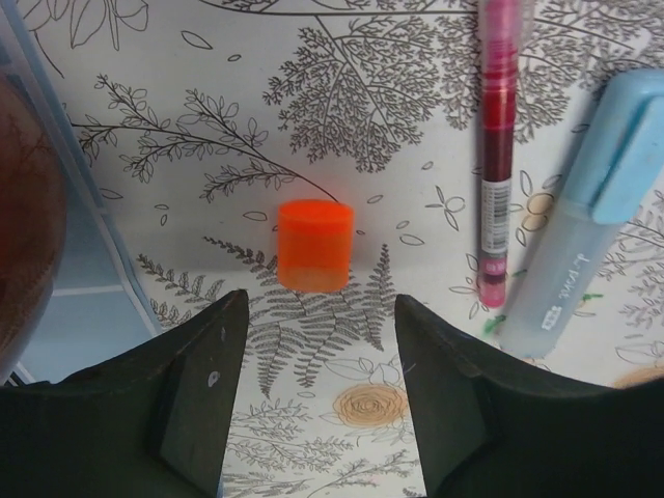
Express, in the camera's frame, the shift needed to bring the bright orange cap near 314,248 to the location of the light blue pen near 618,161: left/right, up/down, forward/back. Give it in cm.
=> 9.2 right, 2.6 up and 1.9 back
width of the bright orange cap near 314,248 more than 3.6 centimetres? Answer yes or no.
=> no
